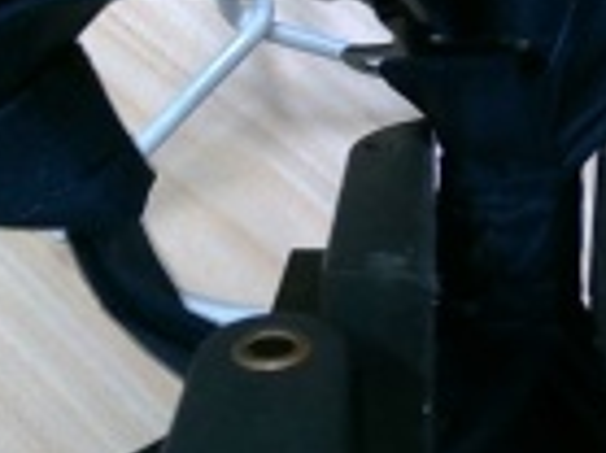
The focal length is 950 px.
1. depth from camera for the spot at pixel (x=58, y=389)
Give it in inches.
9.2 in.
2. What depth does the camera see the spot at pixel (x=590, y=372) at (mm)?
97 mm.
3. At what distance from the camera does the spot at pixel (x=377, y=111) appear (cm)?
25.1 cm.
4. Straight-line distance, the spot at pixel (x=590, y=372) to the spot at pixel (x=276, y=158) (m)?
0.161 m.
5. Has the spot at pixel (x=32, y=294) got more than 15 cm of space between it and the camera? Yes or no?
Yes.
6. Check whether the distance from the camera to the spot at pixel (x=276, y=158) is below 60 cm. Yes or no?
Yes.
